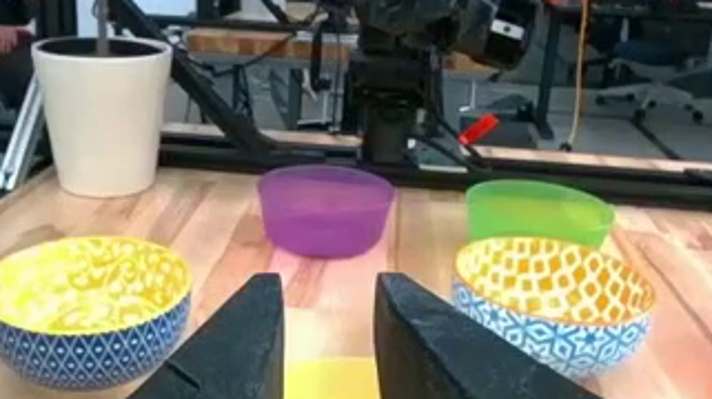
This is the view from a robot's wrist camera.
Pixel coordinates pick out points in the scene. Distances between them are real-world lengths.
<question>Please estimate how far the point at (16, 176) lies from the point at (211, 238).</question>
<answer>23.4 cm</answer>
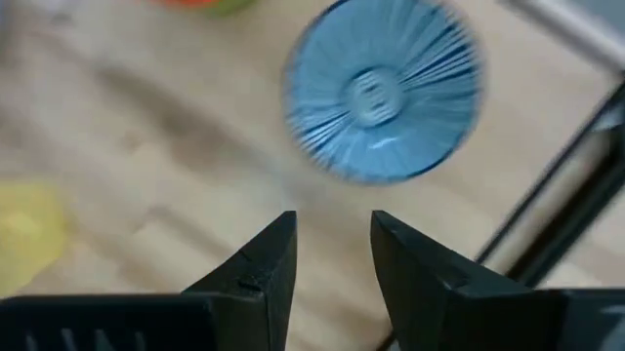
<question>Please estimate how far the point at (361, 257) lies from the point at (470, 234).</question>
<answer>10.6 cm</answer>
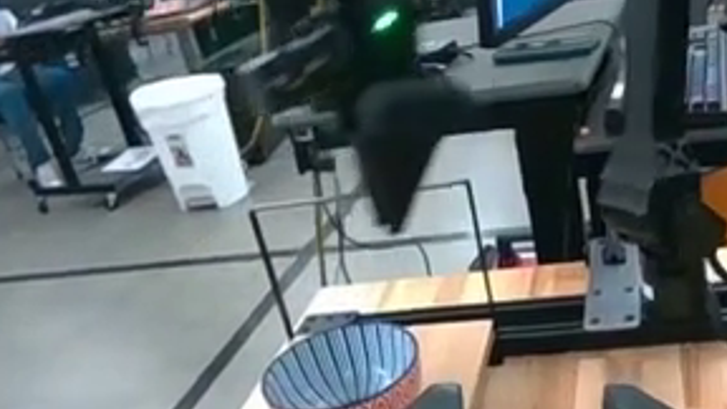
<question>Please estimate how far the point at (261, 175) lies from the point at (703, 304).</question>
<answer>405.5 cm</answer>
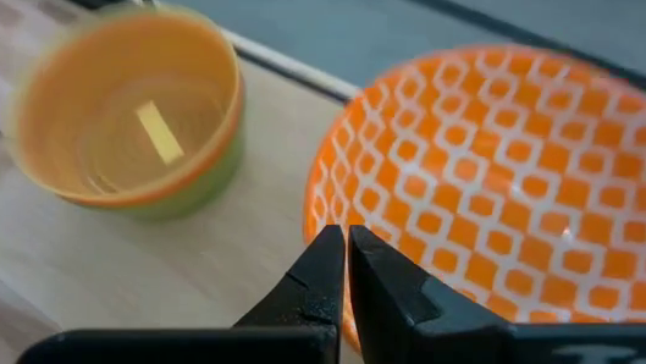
<question>Please estimate how far the point at (355, 49) lies from the point at (264, 279).</question>
<answer>124.8 cm</answer>
